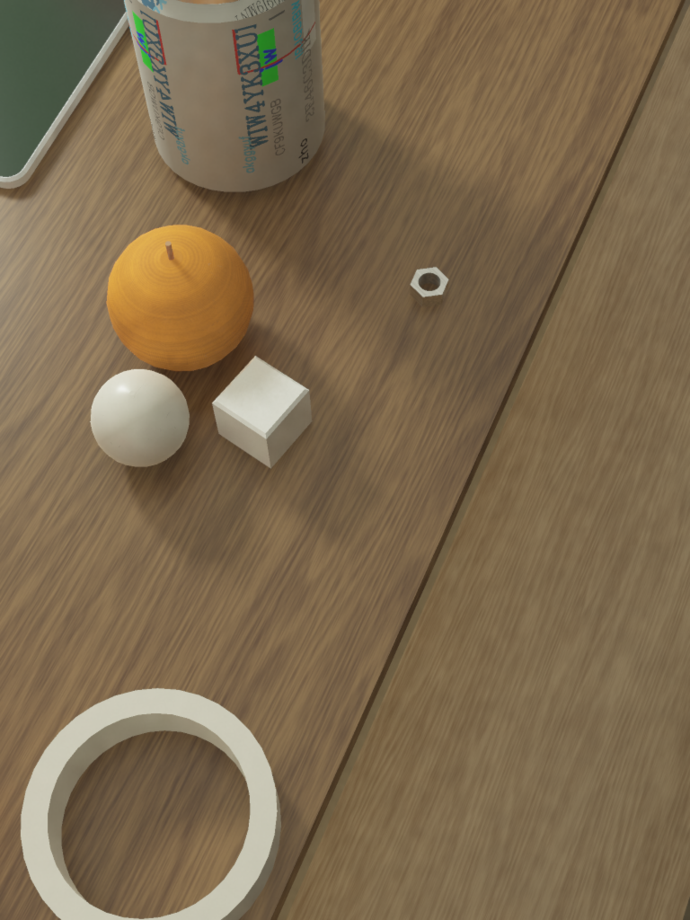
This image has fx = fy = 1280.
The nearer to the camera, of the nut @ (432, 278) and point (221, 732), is point (221, 732).
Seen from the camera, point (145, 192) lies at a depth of 649 millimetres.
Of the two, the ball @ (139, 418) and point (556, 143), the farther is point (556, 143).
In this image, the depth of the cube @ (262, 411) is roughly 553 millimetres.
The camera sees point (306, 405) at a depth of 567 millimetres.
